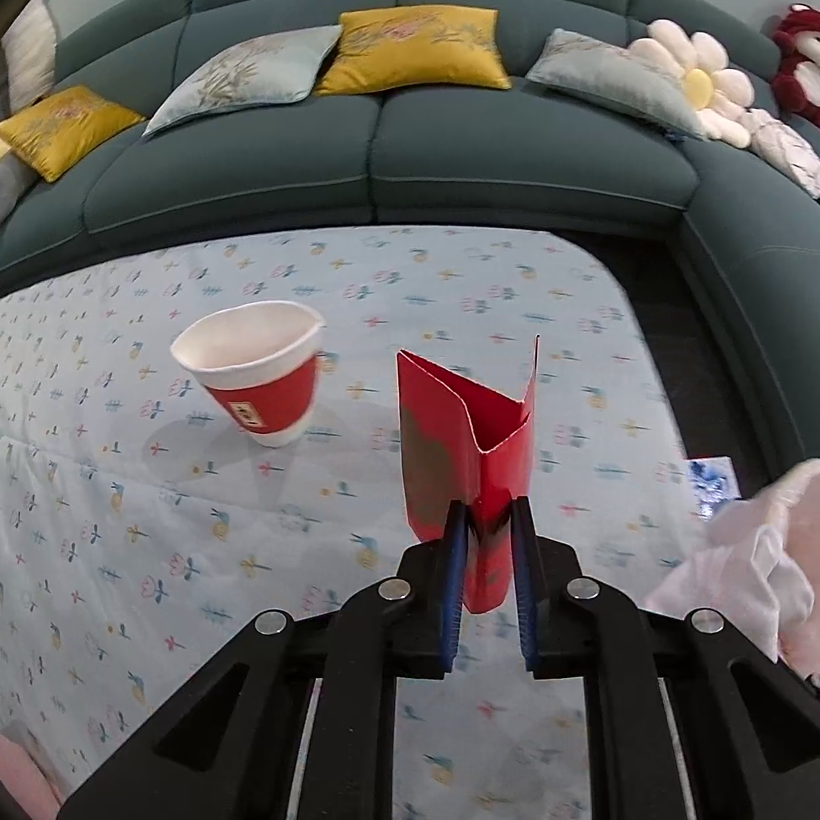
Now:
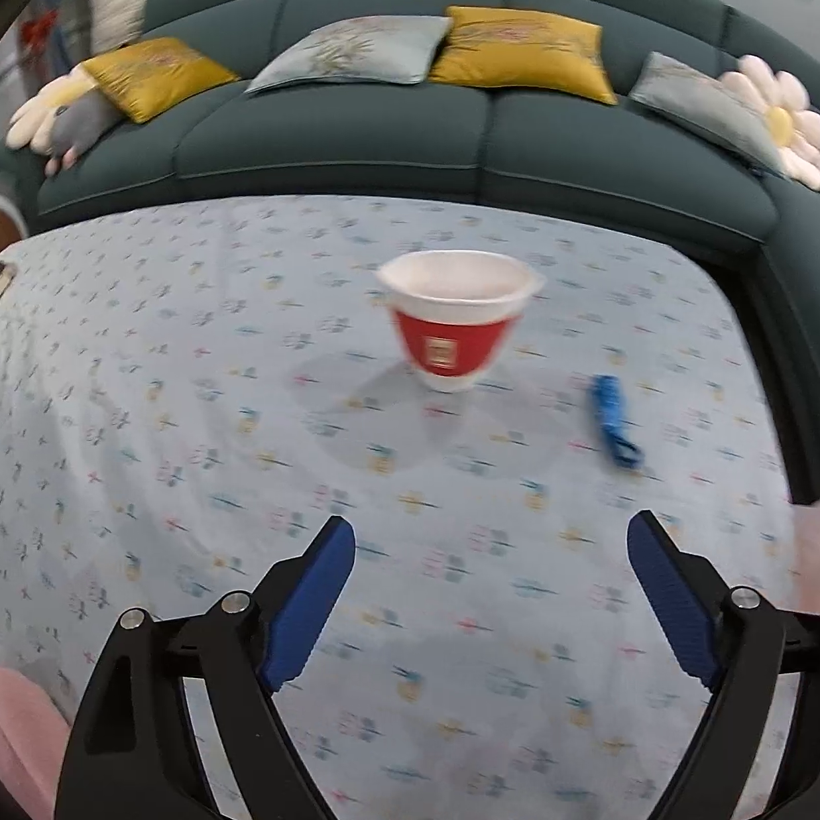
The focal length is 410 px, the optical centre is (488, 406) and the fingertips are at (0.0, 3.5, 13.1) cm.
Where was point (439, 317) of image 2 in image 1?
[229, 384]
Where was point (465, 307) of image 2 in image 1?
[245, 371]
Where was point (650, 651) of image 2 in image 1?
[513, 708]
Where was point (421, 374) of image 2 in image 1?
[248, 433]
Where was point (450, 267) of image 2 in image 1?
[242, 327]
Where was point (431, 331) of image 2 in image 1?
[228, 397]
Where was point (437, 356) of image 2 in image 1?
[246, 418]
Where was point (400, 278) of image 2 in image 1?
[185, 354]
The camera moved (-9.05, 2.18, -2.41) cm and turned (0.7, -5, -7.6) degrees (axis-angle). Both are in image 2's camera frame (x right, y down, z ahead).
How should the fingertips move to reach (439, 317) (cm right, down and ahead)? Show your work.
Match in image 1: (229, 384)
Lens distortion: too large to triangulate
Depth ≈ 21.3 cm
Right of the camera = (x - centre x) × depth / focal length = (439 - 488) × 21.3 / 410 = -2.5 cm
Down from the camera = (y - centre y) × depth / focal length = (317 - 406) × 21.3 / 410 = -4.6 cm
From the fingertips = (right, down, depth) - fingertips = (-2.5, -4.6, 21.3) - (0.0, 3.5, 13.1) = (-2.5, -8.1, 8.2) cm
If I closed now, would that point be between the fingertips? no
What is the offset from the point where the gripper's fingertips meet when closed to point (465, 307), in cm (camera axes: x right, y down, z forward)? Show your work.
Match in image 1: (245, 371)
Lens distortion: too large to triangulate
Depth ≈ 20.6 cm
Right of the camera = (x - centre x) × depth / focal length = (465 - 488) × 20.6 / 410 = -1.2 cm
Down from the camera = (y - centre y) × depth / focal length = (307 - 406) × 20.6 / 410 = -5.0 cm
From the fingertips = (right, down, depth) - fingertips = (-1.2, -5.0, 20.6) - (0.0, 3.5, 13.1) = (-1.2, -8.5, 7.5) cm
If I closed now, would that point be between the fingertips? no
